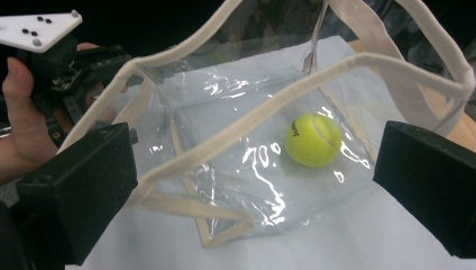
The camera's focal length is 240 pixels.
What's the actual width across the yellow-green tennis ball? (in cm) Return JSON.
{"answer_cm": 6.6}
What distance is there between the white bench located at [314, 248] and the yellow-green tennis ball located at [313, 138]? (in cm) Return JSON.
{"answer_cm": 12.2}
